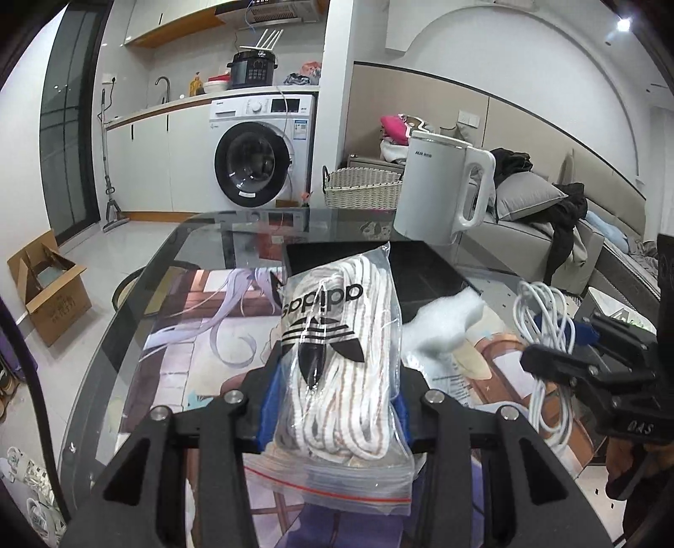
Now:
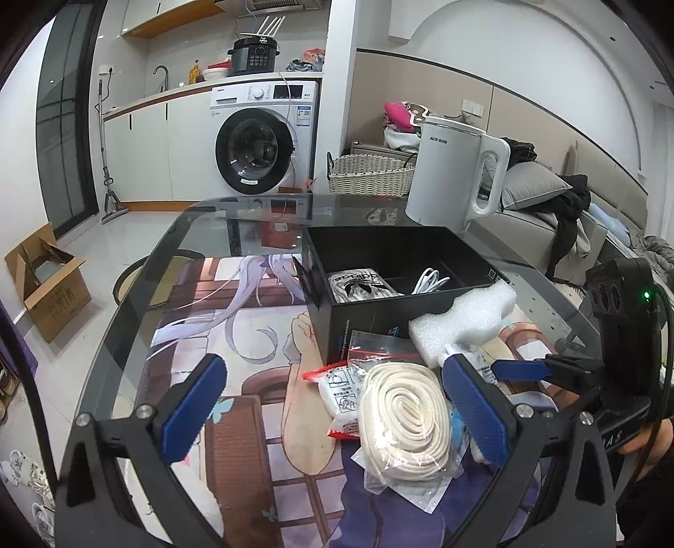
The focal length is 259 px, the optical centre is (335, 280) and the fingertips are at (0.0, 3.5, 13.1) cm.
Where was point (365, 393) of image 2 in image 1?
[322, 391]
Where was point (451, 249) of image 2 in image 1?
[428, 261]
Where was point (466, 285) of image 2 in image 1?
[438, 295]
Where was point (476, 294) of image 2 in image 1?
[441, 303]
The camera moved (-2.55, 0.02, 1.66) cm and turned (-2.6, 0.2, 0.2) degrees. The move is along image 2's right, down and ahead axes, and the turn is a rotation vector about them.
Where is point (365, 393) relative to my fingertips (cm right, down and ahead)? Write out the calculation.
In image 1: (322, 391)
Lens distortion: too large to triangulate
Estimated depth ≈ 15.0 cm
Right of the camera ≈ 1.9 cm
Down from the camera ≈ 7.1 cm
From the fingertips = (right, down, depth) - fingertips = (1.9, 7.1, 15.0) - (0.0, 3.5, 13.1) = (1.9, 3.6, 1.9) cm
Between the fingers? no
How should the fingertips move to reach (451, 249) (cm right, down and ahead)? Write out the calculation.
In image 1: (428, 261)
Lens distortion: too large to triangulate
Estimated depth ≈ 28.4 cm
Right of the camera ≈ 13.7 cm
Down from the camera ≈ -3.7 cm
From the fingertips = (right, down, depth) - fingertips = (13.7, -3.7, 28.4) - (0.0, 3.5, 13.1) = (13.7, -7.2, 15.3) cm
Between the fingers? no
